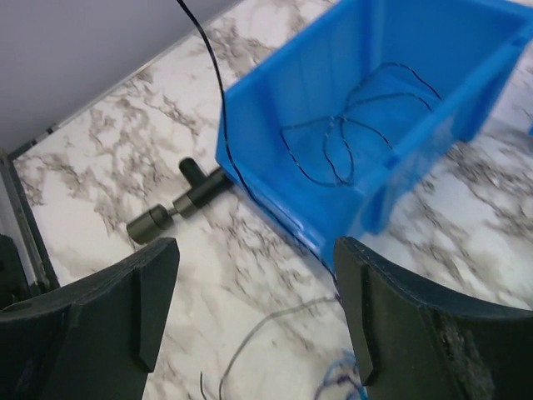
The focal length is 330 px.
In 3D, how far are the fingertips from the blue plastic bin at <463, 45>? 27.9 centimetres
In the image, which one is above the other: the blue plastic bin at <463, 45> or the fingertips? the blue plastic bin at <463, 45>
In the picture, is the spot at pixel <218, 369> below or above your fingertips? below
